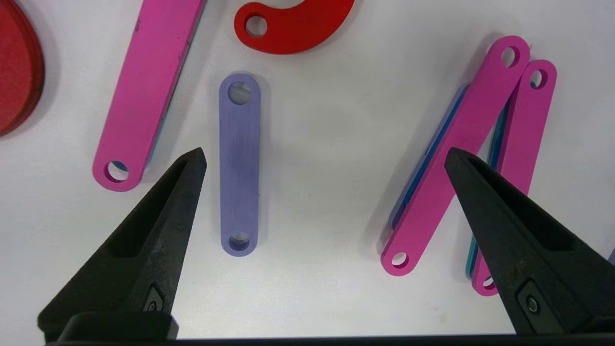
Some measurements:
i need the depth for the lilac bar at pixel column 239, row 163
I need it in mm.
Close to 143 millimetres.
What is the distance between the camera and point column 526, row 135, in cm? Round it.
About 16 centimetres.
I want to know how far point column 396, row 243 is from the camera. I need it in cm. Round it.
16 centimetres from the camera.
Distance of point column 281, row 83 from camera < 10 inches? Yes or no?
yes
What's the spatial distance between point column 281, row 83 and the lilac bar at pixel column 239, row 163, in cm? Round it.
Roughly 4 centimetres.
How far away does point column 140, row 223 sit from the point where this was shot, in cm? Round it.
Maybe 8 centimetres.
